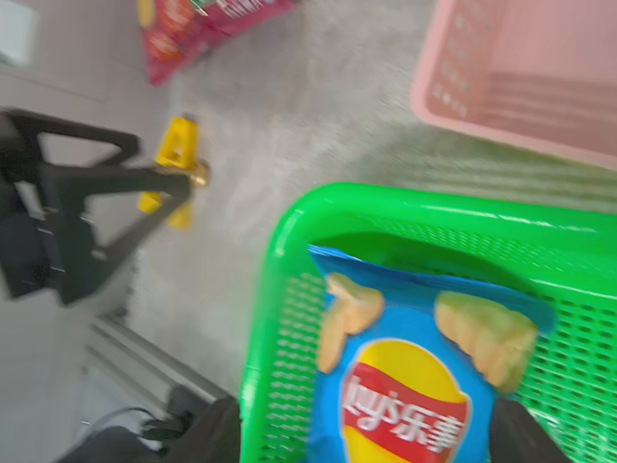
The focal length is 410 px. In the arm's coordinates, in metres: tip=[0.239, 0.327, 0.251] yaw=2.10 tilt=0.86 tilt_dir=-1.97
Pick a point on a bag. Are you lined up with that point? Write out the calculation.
Bag: at (397, 398)
Going straight down, the gripper lands at: (558, 316)
Gap right in the picture: about -0.078 m
Gap up in the picture: about -0.042 m
Picture right, in the arm's axes = (cos(yaw), sin(yaw)) = (cos(2.10), sin(2.10)) = (-0.505, 0.863)
Picture up, in the arm's axes = (-sin(yaw), cos(yaw)) = (-0.863, -0.505)
Move = gap right * picture right + gap up * picture up = -0.078 * (-0.505, 0.863) + (-0.042) * (-0.863, -0.505) = (0.076, -0.046) m
Goal = tip + move = (0.239, 0.327) + (0.076, -0.046) = (0.315, 0.281) m
Length of the move = sqrt(0.076^2 + (-0.046)^2) = 0.089 m
Lined up (within 0.02 m)? 0.089 >= 0.02, so no
